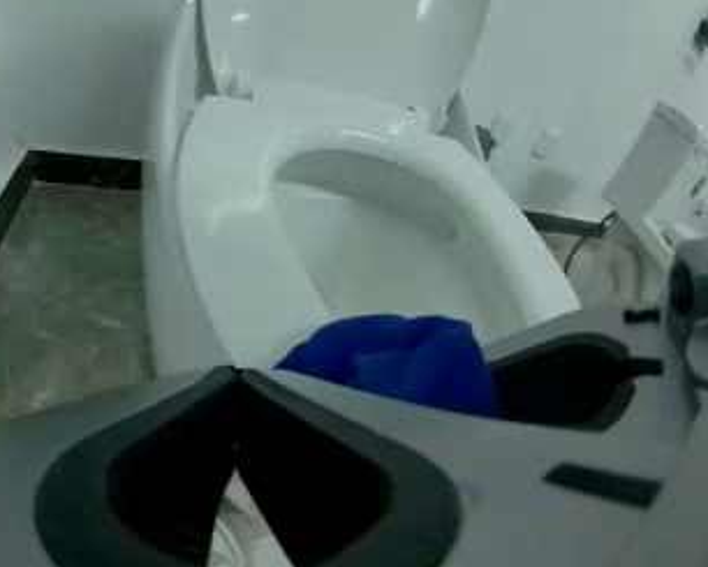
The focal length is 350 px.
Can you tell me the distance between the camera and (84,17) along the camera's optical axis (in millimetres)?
384

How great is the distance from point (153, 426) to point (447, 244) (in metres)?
0.421

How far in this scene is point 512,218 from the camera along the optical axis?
39.5 cm

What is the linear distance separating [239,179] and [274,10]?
219 mm

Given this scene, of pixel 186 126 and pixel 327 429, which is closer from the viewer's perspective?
pixel 327 429

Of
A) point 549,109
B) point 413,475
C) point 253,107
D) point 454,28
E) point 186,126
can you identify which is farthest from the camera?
point 549,109

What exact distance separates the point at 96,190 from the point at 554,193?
62.09 inches

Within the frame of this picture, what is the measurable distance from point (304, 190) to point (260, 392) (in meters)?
0.364

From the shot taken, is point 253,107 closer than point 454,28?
Yes

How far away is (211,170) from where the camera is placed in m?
0.235

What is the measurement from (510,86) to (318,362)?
102.8 cm

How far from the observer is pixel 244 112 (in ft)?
0.977

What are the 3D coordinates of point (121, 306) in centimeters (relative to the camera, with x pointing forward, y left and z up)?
(53.7, 40.3, -6.0)

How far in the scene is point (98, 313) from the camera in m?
0.507

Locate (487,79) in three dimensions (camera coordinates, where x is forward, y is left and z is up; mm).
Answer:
(843, -379, 503)

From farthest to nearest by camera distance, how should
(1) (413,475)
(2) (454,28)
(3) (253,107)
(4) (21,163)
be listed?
(4) (21,163) > (2) (454,28) > (3) (253,107) > (1) (413,475)

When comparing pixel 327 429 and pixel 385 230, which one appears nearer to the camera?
pixel 327 429

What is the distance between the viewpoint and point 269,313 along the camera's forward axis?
195 mm

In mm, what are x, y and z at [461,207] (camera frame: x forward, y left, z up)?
(389, -119, 79)

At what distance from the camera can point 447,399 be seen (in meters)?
0.138

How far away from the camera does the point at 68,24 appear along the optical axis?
1.241ft

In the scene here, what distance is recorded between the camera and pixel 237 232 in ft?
0.704

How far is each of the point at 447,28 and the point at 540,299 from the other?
0.339m
